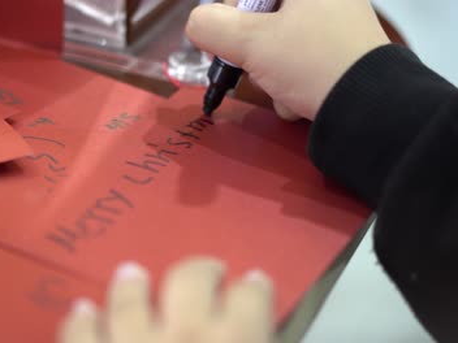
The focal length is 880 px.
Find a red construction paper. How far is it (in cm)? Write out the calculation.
Position in the image: (197, 199)
Opposite edges: (4, 225), (363, 207)
Size in the image = sqrt((363 - 4)^2 + (225 - 207)^2) = 359 px
Physical size: about 14.0 cm
Distance from the camera = focal length * physical size / size in the image = 880 * 14.0 / 359 = 34.3 cm
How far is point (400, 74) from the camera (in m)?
0.352
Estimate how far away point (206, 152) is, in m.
0.379
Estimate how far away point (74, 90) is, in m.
0.423
